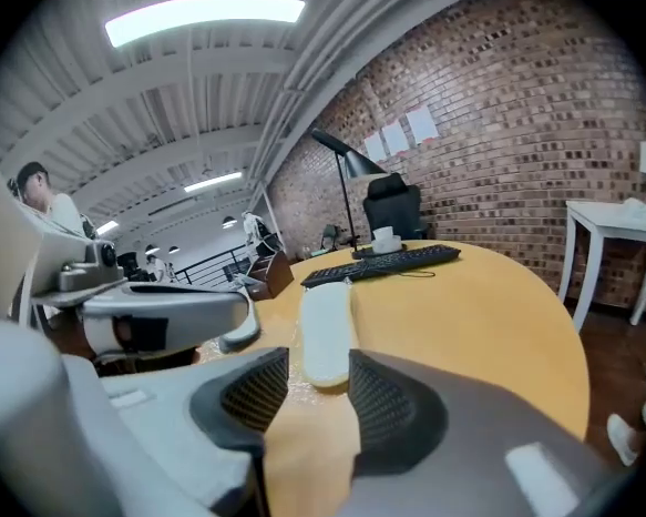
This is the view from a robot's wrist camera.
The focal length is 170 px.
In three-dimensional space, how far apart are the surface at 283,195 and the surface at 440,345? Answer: 4.25 meters
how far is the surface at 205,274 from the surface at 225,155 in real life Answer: 3.20 meters
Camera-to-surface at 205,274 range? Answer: 4.19 meters
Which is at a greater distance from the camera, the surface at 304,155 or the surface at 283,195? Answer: the surface at 283,195
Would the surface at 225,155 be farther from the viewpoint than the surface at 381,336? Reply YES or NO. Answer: YES
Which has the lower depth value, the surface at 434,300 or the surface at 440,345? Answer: the surface at 440,345
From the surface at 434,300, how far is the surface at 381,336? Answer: 0.13 meters
